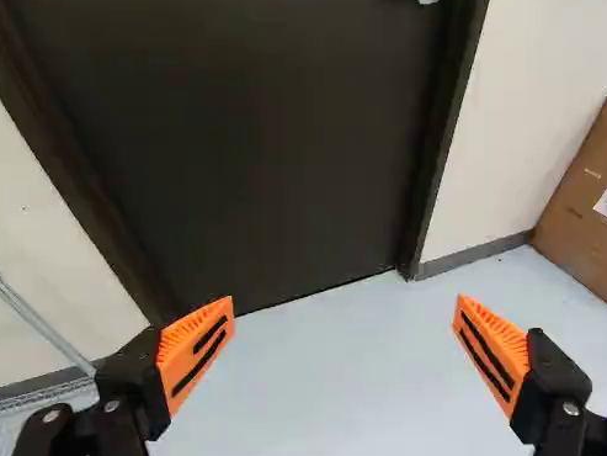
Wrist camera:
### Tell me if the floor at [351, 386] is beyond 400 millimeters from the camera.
Yes

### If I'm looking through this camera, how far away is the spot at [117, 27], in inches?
About 23.2 inches.

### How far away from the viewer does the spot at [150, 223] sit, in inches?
33.0 inches.

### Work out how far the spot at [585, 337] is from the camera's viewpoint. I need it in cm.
The camera is 95.9 centimeters from the spot at [585, 337].

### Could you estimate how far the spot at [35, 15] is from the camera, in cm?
About 54.0 centimeters from the camera.

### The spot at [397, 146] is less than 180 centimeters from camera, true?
Yes

